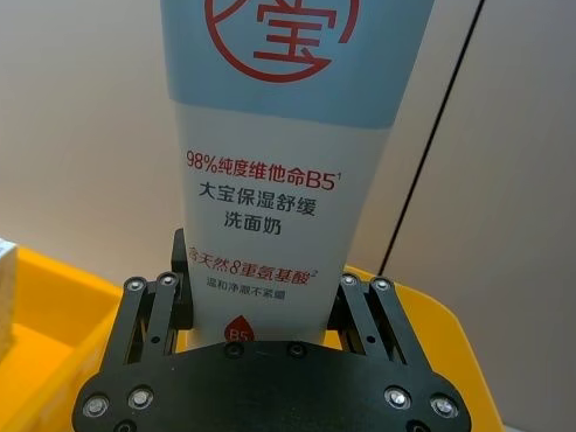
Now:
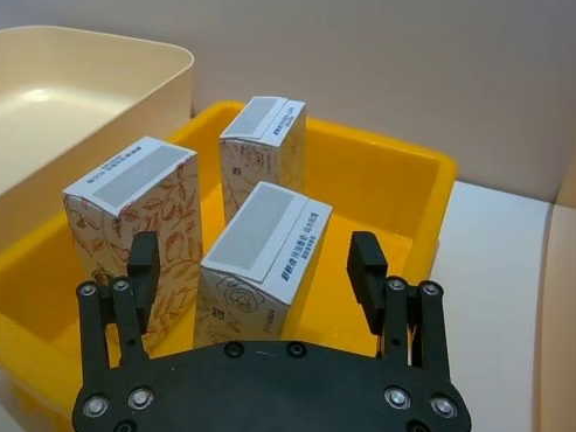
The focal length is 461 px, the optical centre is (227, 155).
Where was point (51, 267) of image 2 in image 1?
out of view
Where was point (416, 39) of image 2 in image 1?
[137, 196]
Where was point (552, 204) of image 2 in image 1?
hidden
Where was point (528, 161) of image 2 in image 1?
hidden
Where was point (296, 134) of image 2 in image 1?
[0, 270]
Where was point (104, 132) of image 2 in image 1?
out of view
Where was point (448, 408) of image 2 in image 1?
on the gripper
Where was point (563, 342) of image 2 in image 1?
out of view
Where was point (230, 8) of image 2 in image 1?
out of view
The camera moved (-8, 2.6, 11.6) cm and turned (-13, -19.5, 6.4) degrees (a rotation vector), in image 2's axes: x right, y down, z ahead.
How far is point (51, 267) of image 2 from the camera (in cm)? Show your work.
Match in image 1: out of view, so can't triangulate
Depth by eye ≈ 23.6 cm
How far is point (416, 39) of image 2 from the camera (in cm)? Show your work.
Match in image 1: (137, 196)
Lens distortion: small
Corrected for the turn = (137, 196) rotated by (13, 19.5, -6.4) degrees = (295, 91)
Shift in x = 295 − 416 = -121 px
Pixels from centre = 295 − 227 = 68 px
Depth = (focal length × move right − pixels from centre × move ahead) / shift = (461 × (-8) − 68 × 11.6) / (-121) = (-3688 − 788.8) / (-121) = -4476.8 / (-121) = 37.0 cm
